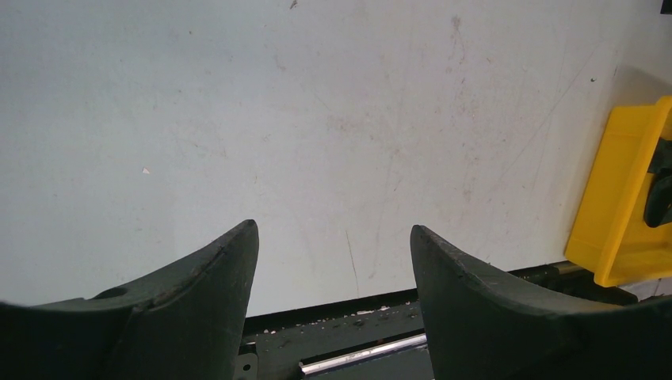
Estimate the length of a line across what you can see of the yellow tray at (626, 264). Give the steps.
Real span ~ 23.8 cm
Edges: (618, 107), (618, 284)
Span in pixels = 284 - 107 = 177 px
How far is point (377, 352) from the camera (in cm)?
36.8
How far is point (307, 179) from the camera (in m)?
0.278
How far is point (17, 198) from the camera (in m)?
0.197
